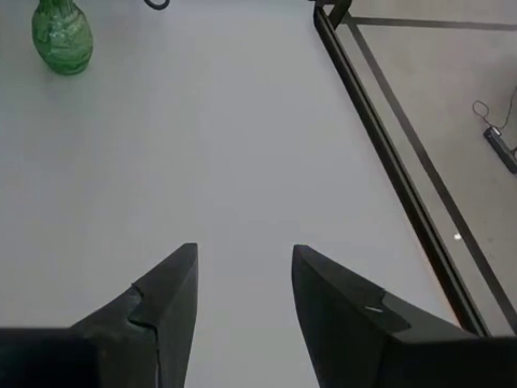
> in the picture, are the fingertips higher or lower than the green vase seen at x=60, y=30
Lower.
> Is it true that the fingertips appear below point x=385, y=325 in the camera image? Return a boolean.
False.
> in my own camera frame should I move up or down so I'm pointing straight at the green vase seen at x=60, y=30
Up.
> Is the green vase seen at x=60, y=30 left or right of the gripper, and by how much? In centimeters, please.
Left 20.3 cm.
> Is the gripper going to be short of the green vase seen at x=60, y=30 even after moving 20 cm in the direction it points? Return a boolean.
True
